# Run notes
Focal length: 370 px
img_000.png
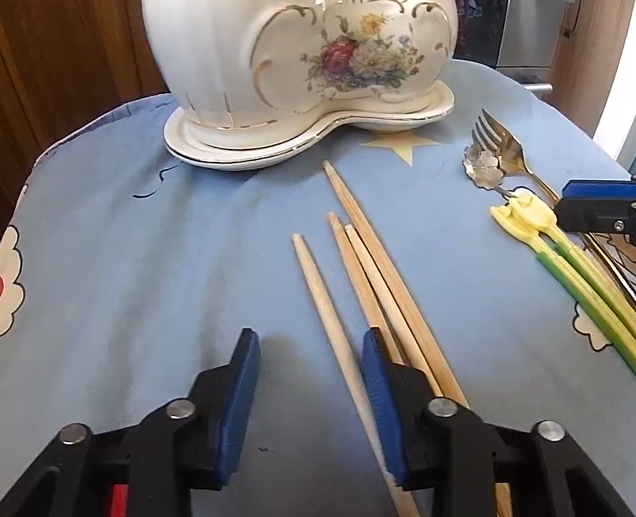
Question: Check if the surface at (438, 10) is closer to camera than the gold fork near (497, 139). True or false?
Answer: True

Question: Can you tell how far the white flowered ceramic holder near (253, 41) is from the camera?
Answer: 126 mm

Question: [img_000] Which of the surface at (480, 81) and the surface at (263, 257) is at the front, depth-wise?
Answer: The surface at (263, 257)

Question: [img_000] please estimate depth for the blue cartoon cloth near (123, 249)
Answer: 151 mm

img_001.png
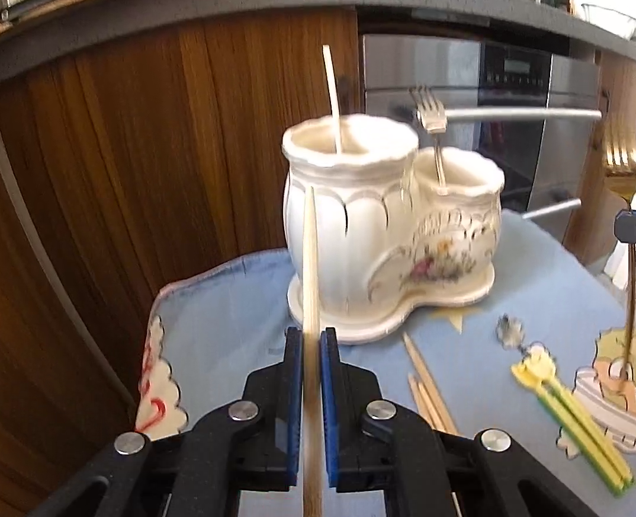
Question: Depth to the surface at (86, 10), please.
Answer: 252 mm

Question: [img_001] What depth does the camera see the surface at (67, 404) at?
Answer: 377 mm

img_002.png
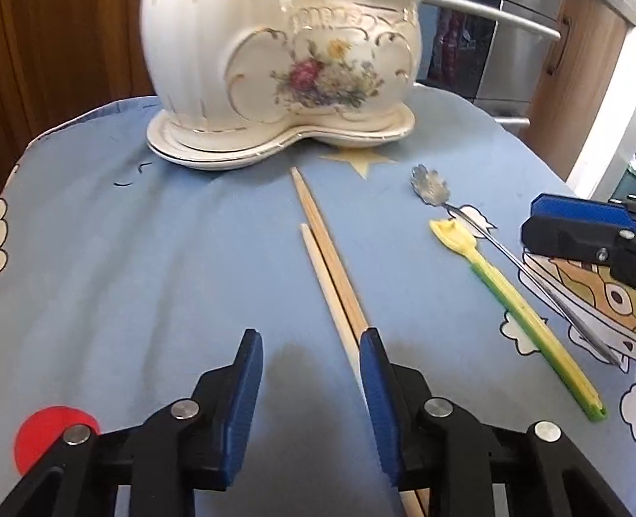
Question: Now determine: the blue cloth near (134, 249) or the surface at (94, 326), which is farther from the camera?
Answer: The blue cloth near (134, 249)

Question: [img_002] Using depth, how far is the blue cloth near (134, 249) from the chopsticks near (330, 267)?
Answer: 94 mm

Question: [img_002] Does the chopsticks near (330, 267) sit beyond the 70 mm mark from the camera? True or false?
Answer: True

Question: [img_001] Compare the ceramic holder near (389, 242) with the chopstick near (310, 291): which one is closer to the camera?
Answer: The chopstick

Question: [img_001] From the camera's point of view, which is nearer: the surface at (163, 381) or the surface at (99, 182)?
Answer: The surface at (163, 381)

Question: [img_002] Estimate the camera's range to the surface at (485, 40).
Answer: 515 mm

